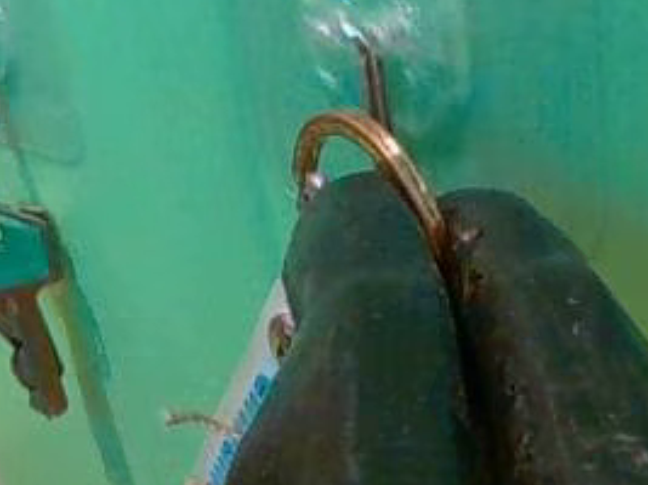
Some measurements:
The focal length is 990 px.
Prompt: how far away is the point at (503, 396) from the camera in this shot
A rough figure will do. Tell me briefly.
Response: It's 69 mm away.

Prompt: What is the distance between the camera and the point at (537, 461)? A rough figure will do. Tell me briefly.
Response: Roughly 63 mm from the viewpoint.

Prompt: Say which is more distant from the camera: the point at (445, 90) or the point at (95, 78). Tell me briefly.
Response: That's the point at (95, 78).

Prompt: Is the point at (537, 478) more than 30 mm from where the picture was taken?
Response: yes

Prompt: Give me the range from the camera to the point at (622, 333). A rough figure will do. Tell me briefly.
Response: Looks like 77 mm.

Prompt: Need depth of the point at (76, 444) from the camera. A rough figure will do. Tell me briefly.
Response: Depth: 257 mm.

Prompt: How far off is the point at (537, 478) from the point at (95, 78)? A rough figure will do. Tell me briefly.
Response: Straight line: 127 mm.

